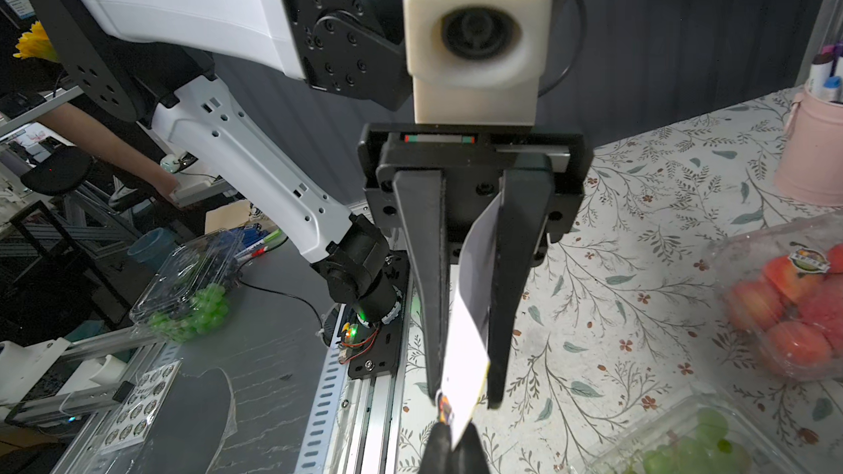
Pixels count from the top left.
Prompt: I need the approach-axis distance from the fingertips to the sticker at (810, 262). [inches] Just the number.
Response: 7.4

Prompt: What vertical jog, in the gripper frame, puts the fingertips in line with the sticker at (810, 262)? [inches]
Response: down 1.8

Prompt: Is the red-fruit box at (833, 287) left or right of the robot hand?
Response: right

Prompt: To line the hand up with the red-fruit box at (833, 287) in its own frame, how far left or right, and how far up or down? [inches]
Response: right 12.2, then down 2.4

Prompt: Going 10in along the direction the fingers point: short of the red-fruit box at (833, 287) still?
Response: no

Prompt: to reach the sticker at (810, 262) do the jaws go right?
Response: yes

